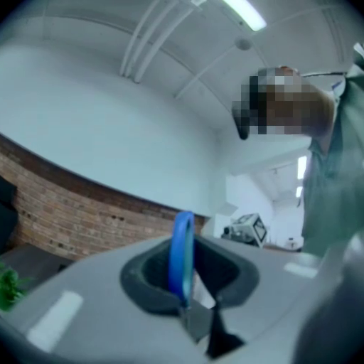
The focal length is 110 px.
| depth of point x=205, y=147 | 5.1 feet |
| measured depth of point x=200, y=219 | 4.5 feet |
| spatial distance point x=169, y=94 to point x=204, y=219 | 6.1 feet |
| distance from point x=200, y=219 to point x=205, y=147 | 3.4 feet |
